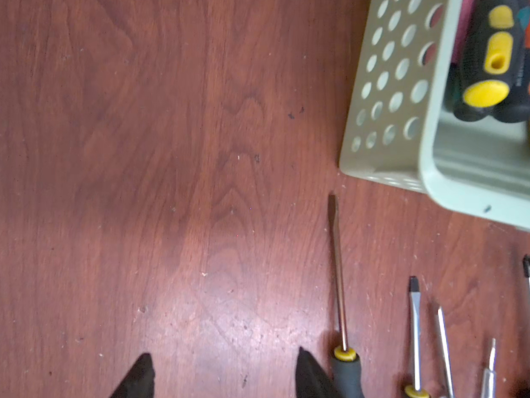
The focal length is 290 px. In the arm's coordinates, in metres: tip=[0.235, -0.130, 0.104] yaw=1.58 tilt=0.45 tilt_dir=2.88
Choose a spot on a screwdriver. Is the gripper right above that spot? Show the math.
Screwdriver: pixel (345, 361)
Spot straight below the gripper: (210, 273)
Offset right in the image ≈ 0.089 m
Offset up in the image ≈ -0.056 m
Image right, in the arm's axes = (cos(yaw), sin(yaw)) = (cos(1.58), sin(1.58)) = (-0.009, 1.000)
Image up, in the arm's axes = (-sin(yaw), cos(yaw)) = (-1.000, -0.009)
Move = offset right × image right + offset up × image up = 0.089 × (-0.009, 1.000) + (-0.056) × (-1.000, -0.009) = (0.055, 0.090) m
Target = tip + move = (0.235, -0.130) + (0.055, 0.090) = (0.290, -0.040) m
Distance to move = √(0.055² + 0.090²) = 0.105 m
Lined up (within 0.02 m)? 0.105 ≥ 0.02, so no
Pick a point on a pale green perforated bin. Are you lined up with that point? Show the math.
Pale green perforated bin: pixel (515, 180)
Spot straight below the gripper: (210, 273)
Offset right in the image ≈ 0.221 m
Offset up in the image ≈ 0.057 m
Image right, in the arm's axes = (cos(yaw), sin(yaw)) = (cos(1.58), sin(1.58)) = (-0.009, 1.000)
Image up, in the arm's axes = (-sin(yaw), cos(yaw)) = (-1.000, -0.009)
Move = offset right × image right + offset up × image up = 0.221 × (-0.009, 1.000) + 0.057 × (-1.000, -0.009) = (-0.059, 0.220) m
Target = tip + move = (0.235, -0.130) + (-0.059, 0.220) = (0.176, 0.090) m
Distance to move = √((-0.059)² + 0.220²) = 0.228 m
Lined up (within 0.02 m)? 0.228 ≥ 0.02, so no
